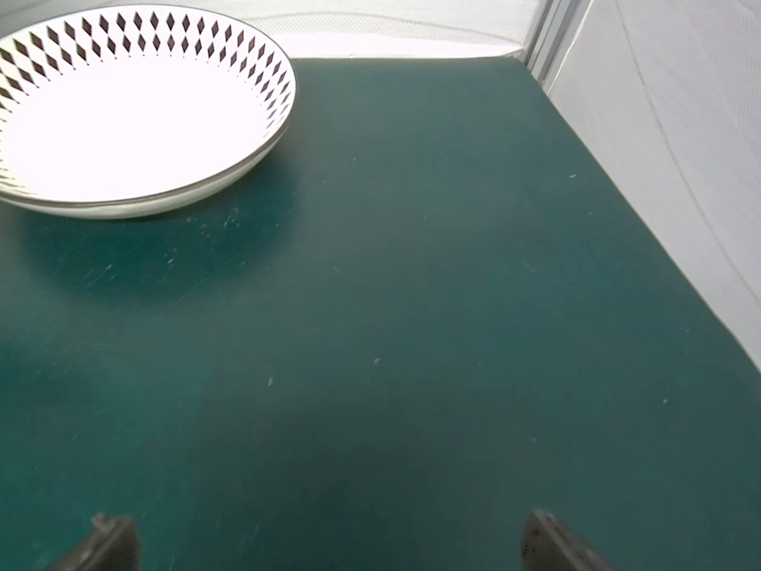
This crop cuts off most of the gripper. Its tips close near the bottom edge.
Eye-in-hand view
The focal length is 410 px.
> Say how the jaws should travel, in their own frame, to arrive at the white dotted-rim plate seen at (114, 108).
left: 6.4 in / up: 3.1 in / forward: 10.9 in
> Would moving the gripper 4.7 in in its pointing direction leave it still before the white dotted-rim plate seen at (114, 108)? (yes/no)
yes
